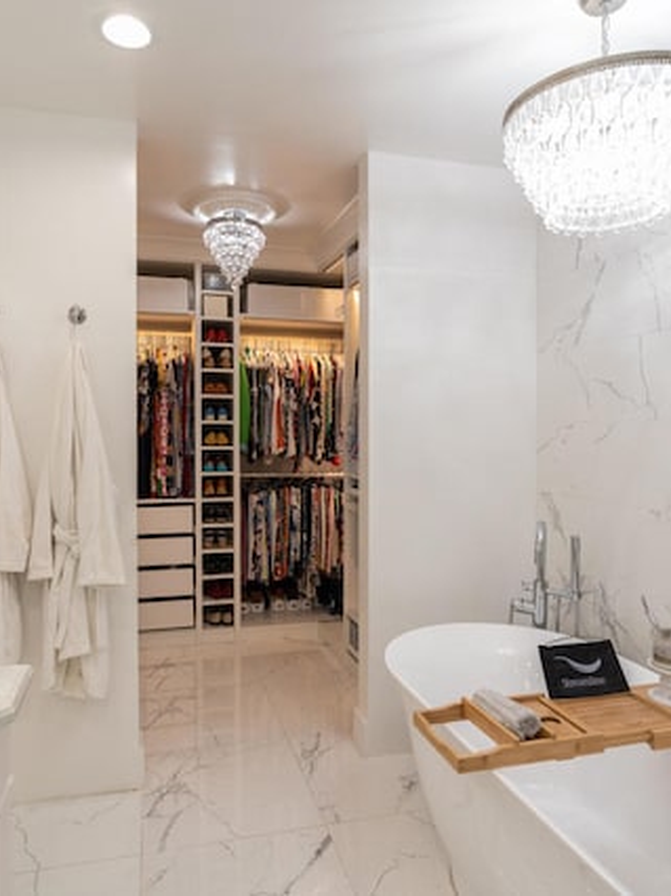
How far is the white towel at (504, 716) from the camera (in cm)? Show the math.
Edge pixels: (477, 690), (538, 736)
Real size ≈ 19.4 cm
Size in the image = sqrt((538 - 477)^2 + (736 - 690)^2) = 76 px
Focal length ≈ 570 px
Distance from the camera = focal length * real size / size in the image = 570 * 19.4 / 76 = 145.5 cm
